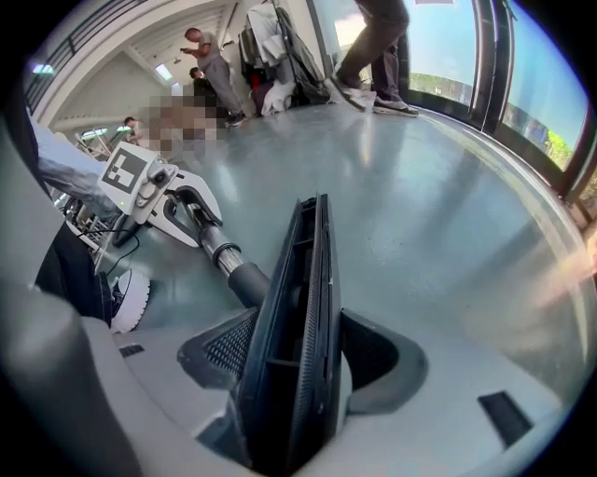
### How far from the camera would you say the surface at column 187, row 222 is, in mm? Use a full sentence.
The z-distance from the camera to the surface at column 187, row 222 is 318 mm.

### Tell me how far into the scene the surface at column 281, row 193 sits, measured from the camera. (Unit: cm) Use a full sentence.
In this image, the depth of the surface at column 281, row 193 is roughly 30 cm.

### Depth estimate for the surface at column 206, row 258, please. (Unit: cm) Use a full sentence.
In this image, the depth of the surface at column 206, row 258 is roughly 24 cm.

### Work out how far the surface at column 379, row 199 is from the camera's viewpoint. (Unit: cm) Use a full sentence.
The camera is separated from the surface at column 379, row 199 by 23 cm.

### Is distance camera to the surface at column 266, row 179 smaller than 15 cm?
no

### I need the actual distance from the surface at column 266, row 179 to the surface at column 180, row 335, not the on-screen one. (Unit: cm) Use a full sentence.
Between the surface at column 266, row 179 and the surface at column 180, row 335, the distance is 38 cm.

